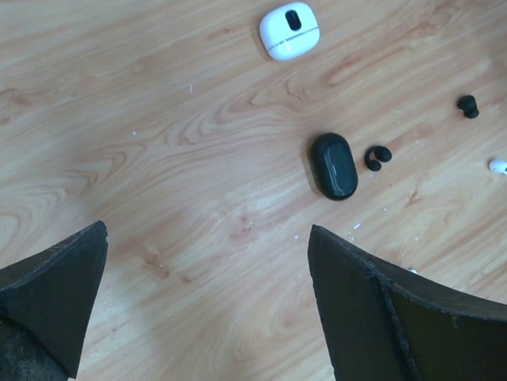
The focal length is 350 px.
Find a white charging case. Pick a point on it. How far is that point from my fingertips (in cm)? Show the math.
Where the fingertips would meet: pixel (206, 231), depth: about 14.9 cm
White charging case: pixel (290, 29), depth: about 30.7 cm
Forward = object depth - fingertip depth = 30.7 - 14.9 = 15.8 cm
Right of the fingertips: about 7.2 cm
Down from the fingertips: about -15.9 cm
Straight-line distance = sqrt(forward^2 + right^2 + down^2) = sqrt(15.8^2 + 7.2^2 + (-15.9)^2) = 23.5 cm
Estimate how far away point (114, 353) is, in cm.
31.1
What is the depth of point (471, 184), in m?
0.398
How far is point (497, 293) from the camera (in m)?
0.418
